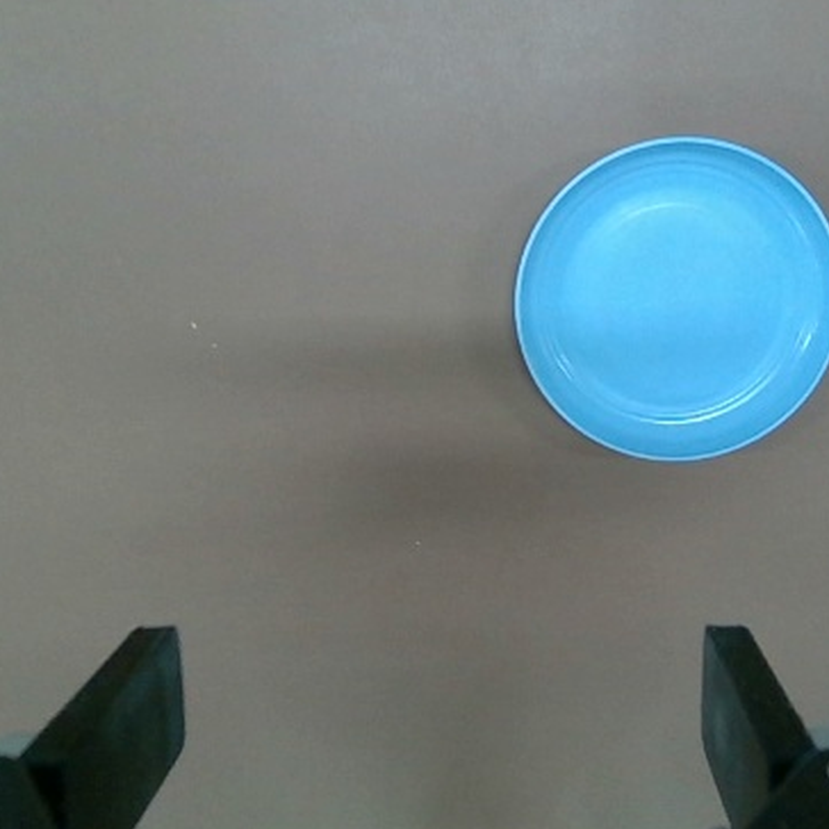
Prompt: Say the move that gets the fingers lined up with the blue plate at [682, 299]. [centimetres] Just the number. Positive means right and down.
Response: 12.1, -3.7

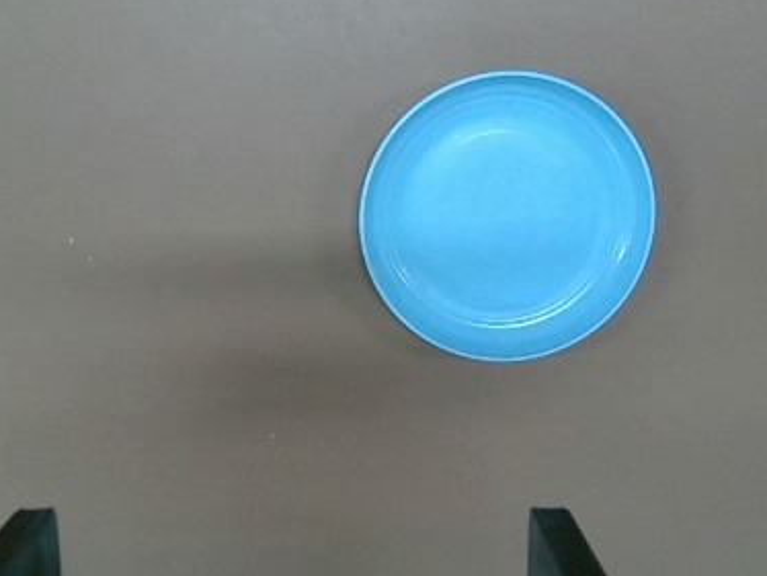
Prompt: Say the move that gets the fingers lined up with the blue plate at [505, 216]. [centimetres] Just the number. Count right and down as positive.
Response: 11.8, -3.5

